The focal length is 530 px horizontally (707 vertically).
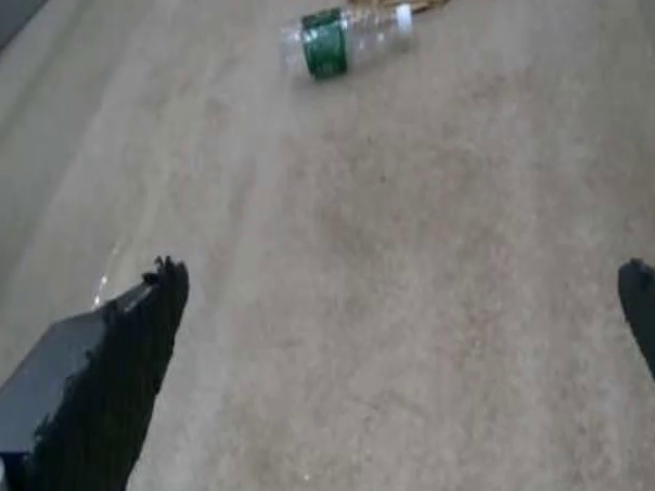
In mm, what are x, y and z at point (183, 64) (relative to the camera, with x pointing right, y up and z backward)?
(-228, 216, -871)

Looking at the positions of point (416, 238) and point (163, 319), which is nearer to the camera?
point (163, 319)

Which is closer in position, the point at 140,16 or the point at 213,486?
the point at 213,486

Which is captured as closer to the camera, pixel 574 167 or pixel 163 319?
pixel 163 319

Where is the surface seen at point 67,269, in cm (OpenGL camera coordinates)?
(-31.8, -2.3, -66.7)

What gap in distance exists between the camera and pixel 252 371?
0.51 m

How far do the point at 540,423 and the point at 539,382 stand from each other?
1.13 inches

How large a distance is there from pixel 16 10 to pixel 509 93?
3.332 ft

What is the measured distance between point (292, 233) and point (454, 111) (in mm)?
223

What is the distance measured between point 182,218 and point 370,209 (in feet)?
0.78

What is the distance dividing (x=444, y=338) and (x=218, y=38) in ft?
1.97

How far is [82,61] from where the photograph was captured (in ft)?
3.22

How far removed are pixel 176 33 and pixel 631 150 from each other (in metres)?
0.74

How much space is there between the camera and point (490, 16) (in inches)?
27.96

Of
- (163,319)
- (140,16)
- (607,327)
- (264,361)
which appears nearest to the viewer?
(163,319)

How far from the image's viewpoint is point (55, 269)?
2.211 ft

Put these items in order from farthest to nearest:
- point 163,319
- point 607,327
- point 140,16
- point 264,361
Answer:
point 140,16 → point 264,361 → point 607,327 → point 163,319

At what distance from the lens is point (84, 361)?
84 millimetres

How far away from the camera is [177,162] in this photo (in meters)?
0.73

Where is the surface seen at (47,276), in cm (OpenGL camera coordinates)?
(-34.5, -3.0, -67.0)

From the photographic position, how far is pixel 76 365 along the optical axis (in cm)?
8.3

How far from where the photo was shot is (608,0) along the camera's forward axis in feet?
2.16

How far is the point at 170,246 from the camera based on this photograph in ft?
2.08
